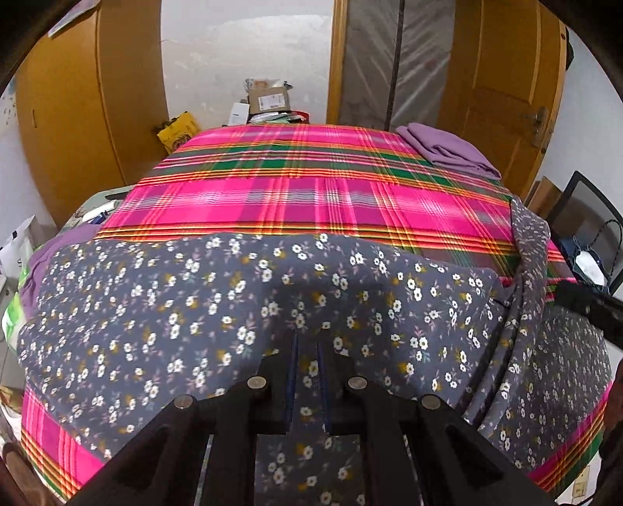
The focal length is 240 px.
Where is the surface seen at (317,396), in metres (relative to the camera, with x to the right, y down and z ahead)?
(0.005, 0.072, 0.126)

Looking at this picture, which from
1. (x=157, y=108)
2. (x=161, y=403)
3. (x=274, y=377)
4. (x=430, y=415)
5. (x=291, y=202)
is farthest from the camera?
(x=157, y=108)

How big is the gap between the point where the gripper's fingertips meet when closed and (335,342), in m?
0.026

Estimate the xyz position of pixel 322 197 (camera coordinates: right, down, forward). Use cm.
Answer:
(1.6, -9.0, 27.6)

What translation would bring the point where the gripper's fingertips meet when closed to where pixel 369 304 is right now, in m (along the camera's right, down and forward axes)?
(0.043, -0.013, 0.034)

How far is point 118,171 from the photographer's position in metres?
0.731

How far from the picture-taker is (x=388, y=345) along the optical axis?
14.9cm

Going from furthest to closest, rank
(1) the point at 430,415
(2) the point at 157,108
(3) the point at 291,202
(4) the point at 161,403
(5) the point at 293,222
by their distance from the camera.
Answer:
(2) the point at 157,108 > (3) the point at 291,202 > (5) the point at 293,222 > (4) the point at 161,403 > (1) the point at 430,415

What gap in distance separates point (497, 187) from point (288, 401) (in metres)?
0.579

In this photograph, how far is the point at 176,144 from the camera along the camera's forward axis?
103.8cm

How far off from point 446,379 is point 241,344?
0.141 m

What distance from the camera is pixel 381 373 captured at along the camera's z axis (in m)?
0.136

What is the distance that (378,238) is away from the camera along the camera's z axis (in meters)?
0.232

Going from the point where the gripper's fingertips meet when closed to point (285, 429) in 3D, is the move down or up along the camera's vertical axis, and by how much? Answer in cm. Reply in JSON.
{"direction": "down", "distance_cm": 1.8}

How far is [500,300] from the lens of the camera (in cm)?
16.3

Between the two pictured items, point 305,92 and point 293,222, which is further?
point 305,92

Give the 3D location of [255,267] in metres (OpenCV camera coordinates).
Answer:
(-0.038, -0.004, 0.170)

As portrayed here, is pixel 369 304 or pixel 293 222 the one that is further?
pixel 293 222

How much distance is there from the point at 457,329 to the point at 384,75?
167.5 centimetres

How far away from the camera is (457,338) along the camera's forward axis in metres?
0.150

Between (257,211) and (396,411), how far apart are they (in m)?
0.235

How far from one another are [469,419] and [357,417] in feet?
0.326

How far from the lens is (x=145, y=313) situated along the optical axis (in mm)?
148

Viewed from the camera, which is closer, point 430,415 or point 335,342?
point 430,415

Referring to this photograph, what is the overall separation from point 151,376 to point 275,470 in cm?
9.8

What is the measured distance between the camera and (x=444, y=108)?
3.827 ft

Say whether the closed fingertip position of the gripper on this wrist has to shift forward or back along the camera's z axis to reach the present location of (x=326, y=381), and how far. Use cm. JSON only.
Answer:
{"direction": "back", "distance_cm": 4.7}
